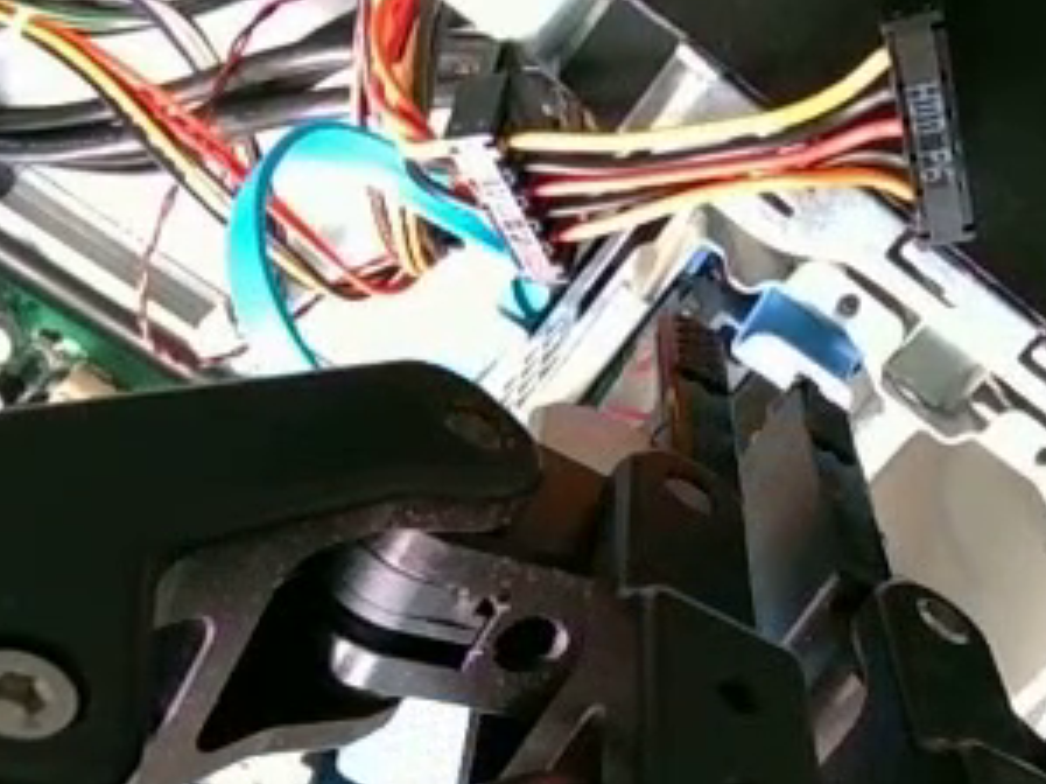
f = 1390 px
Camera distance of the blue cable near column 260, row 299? About 17.9cm
